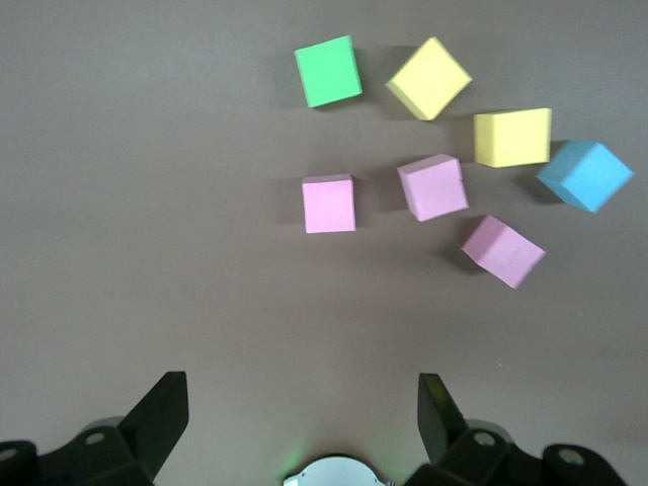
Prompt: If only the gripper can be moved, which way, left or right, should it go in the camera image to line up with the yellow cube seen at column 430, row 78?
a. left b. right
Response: b. right

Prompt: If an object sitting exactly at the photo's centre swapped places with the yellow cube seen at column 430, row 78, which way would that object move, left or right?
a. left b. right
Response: b. right

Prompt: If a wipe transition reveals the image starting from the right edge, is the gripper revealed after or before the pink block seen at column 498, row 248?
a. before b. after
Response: b. after

